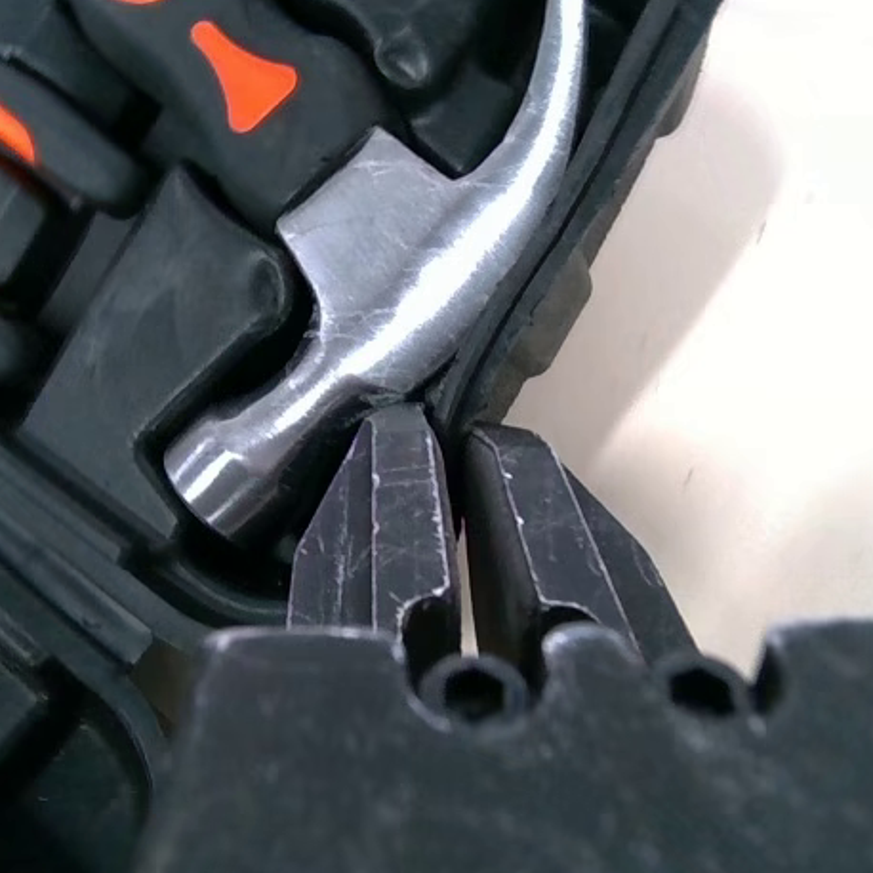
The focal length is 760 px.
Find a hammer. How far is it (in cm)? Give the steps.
Pixel: (420, 263)
Endpoints: (332, 177), (472, 326)
Apparent span = sqrt((472 - 332)^2 + (326 - 177)^2) = 204 px
Actual span ≈ 3.0 cm
Depth = focal length * actual span / apparent span = 760 * 3.0 / 204 = 11.2 cm
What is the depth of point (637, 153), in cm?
10.6
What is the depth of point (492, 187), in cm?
10.5
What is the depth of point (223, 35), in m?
0.11
